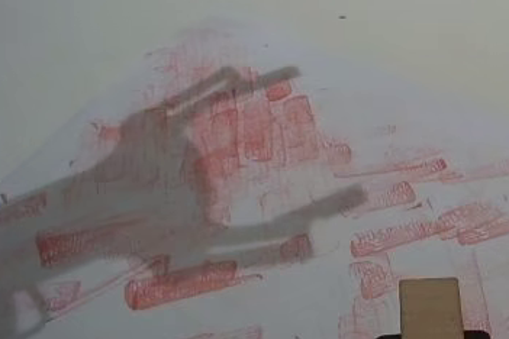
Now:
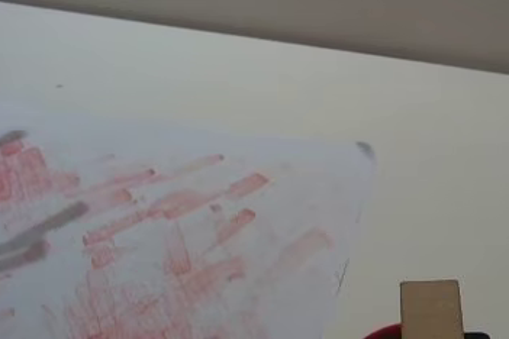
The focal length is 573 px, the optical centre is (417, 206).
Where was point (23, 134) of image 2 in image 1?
[295, 73]
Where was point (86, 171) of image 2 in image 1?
[361, 144]
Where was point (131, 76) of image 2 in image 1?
[423, 18]
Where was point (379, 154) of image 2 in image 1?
out of view
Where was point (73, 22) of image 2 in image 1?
out of view
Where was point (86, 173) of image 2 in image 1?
[361, 146]
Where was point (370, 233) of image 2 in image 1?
out of view
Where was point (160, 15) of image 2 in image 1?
out of view
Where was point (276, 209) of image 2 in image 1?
out of view
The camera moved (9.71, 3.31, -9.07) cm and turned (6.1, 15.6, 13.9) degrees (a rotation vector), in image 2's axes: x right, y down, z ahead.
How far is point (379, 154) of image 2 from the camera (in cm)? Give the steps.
Match in image 1: out of view, so can't triangulate
Depth by eye: about 33.7 cm
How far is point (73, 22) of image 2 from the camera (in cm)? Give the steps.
Match in image 1: out of view, so can't triangulate
Depth by eye: about 43.2 cm
